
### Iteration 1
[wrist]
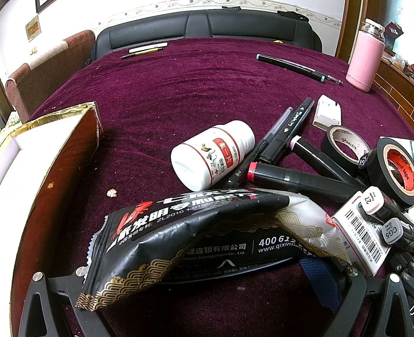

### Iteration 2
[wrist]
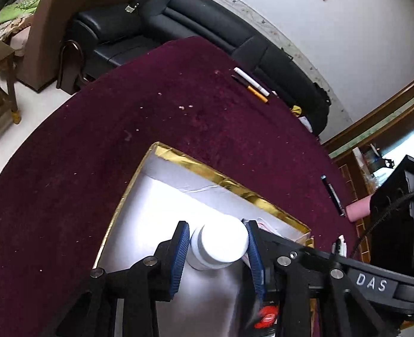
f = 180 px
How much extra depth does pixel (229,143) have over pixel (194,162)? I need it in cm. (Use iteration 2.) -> 10.9 centimeters
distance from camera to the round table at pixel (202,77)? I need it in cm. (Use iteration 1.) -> 26.1 centimeters
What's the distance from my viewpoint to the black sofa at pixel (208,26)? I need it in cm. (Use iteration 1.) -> 101.3 centimeters
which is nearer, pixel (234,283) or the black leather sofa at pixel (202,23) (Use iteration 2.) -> pixel (234,283)
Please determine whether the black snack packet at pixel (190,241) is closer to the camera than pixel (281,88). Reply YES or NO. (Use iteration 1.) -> YES
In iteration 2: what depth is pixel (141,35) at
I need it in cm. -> 94.4 centimeters
